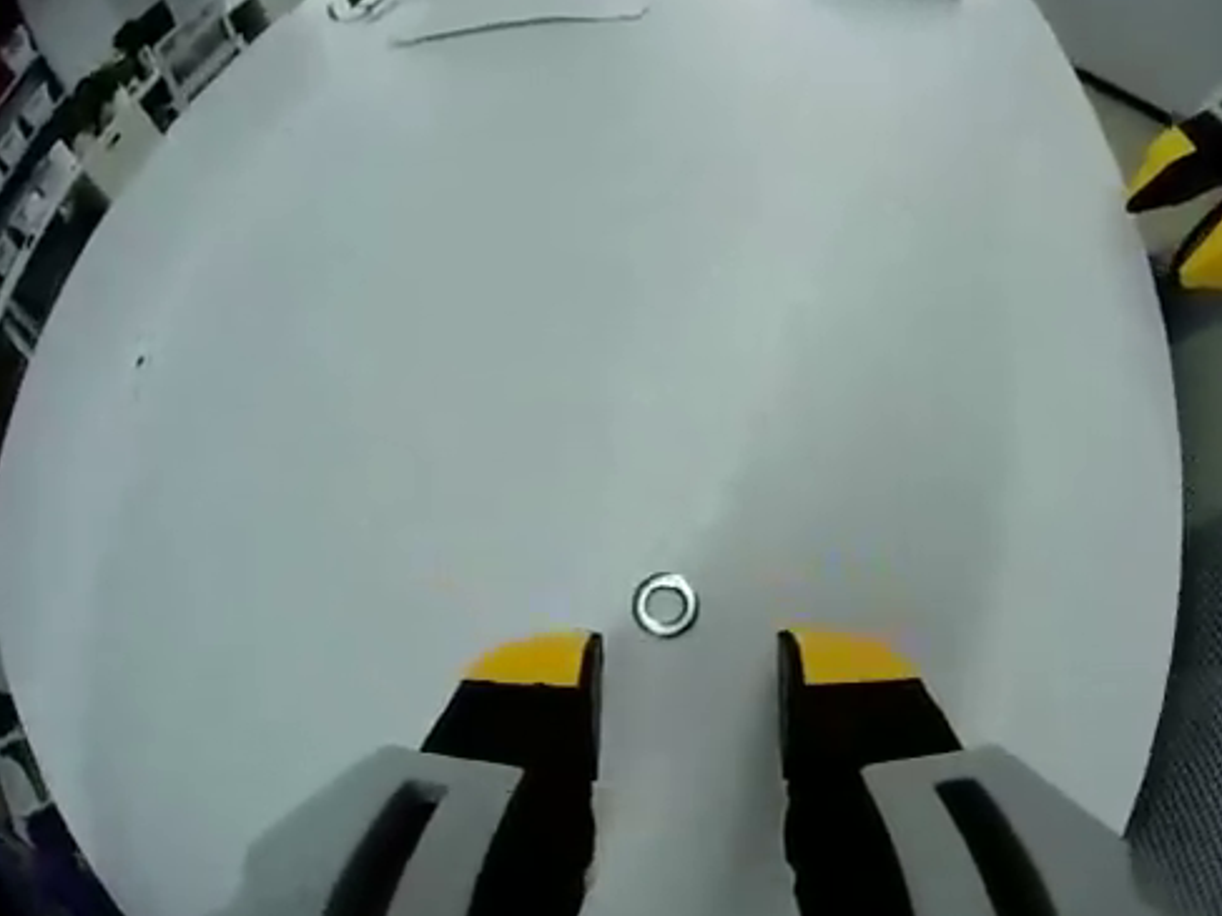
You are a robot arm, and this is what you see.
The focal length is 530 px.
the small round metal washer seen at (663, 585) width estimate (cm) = 1.9
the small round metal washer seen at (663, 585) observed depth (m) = 0.152
